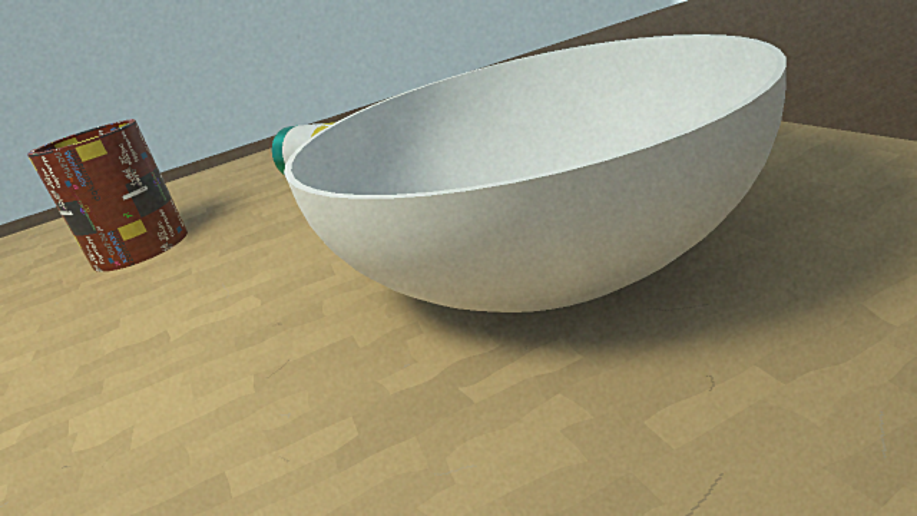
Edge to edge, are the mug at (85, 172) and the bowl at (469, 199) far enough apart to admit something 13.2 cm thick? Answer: Yes
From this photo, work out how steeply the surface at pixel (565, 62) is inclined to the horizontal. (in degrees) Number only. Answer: 87
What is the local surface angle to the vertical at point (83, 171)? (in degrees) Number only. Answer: 0
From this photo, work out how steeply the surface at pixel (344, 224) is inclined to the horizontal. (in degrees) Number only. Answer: 84
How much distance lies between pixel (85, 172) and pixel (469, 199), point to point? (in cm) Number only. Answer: 34.7
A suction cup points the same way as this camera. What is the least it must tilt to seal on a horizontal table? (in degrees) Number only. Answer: 65
